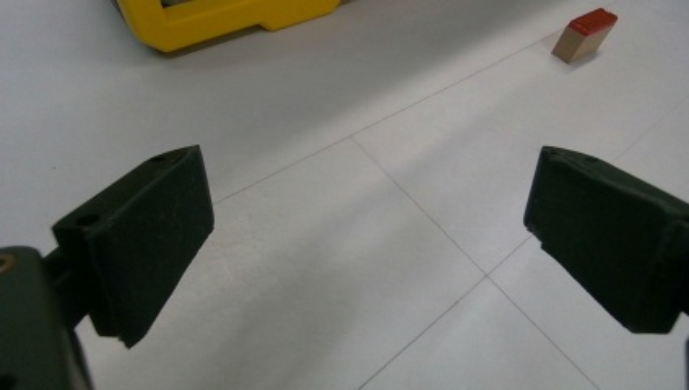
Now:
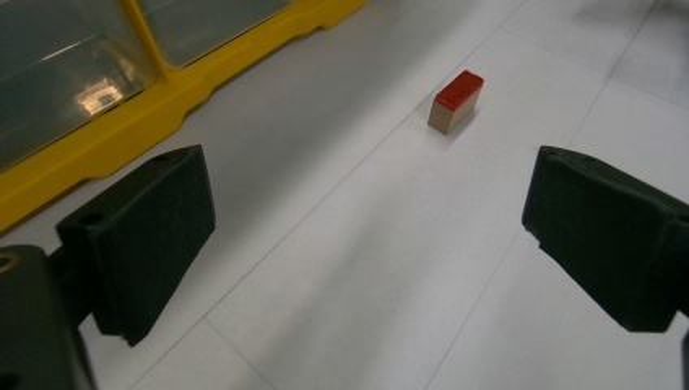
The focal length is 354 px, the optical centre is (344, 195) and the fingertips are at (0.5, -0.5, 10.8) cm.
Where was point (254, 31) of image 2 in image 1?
out of view
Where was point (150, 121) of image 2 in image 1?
out of view
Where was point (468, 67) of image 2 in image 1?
[603, 7]
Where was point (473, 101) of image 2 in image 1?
[601, 39]
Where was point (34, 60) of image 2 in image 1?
out of view
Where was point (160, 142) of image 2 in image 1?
[315, 18]
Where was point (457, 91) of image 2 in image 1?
[592, 20]
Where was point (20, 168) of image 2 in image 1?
out of view
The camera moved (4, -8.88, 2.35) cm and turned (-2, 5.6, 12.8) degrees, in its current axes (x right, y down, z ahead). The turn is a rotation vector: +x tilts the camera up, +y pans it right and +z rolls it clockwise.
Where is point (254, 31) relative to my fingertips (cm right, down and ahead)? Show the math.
Same point in image 1: out of view, so can't triangulate
Estimated depth ≈ 23.5 cm
Right of the camera = (x − centre x) × depth ÷ focal length = (254 − 344) × 23.5 ÷ 354 = -6.0 cm
Down from the camera = (y − centre y) × depth ÷ focal length = (31 − 195) × 23.5 ÷ 354 = -10.9 cm
From the fingertips = (right, down, depth) − fingertips = (-6.0, -10.9, 23.5) − (0.5, -0.5, 10.8) = (-6.5, -10.4, 12.7) cm
Between the fingers? no
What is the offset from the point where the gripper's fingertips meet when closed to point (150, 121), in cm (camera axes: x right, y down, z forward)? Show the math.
Same point in image 1: out of view, so can't triangulate
Estimated depth ≈ 19.9 cm
Right of the camera = (x − centre x) × depth ÷ focal length = (150 − 344) × 19.9 ÷ 354 = -10.9 cm
Down from the camera = (y − centre y) × depth ÷ focal length = (121 − 195) × 19.9 ÷ 354 = -4.2 cm
From the fingertips = (right, down, depth) − fingertips = (-10.9, -4.2, 19.9) − (0.5, -0.5, 10.8) = (-11.4, -3.7, 9.1) cm
Between the fingers? no
